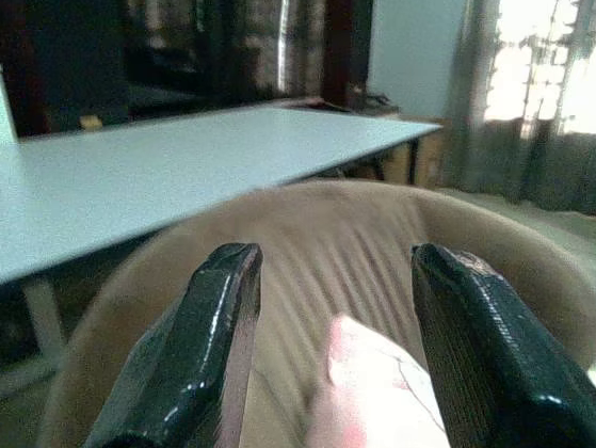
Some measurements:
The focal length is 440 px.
Of the surface at (100, 347) and the surface at (310, 218), which one is farther from the camera? Answer in a sentence. The surface at (310, 218) lies farther out.
Work out how much farther the surface at (546, 246) lies from the camera than the surface at (191, 325) does. Tell me briefly. 63.8 cm behind.
If you measured straight from the surface at (27, 171) to the surface at (191, 325) with a ruler, what would you get? Tell me briefly. Best guess: 88.8 cm.
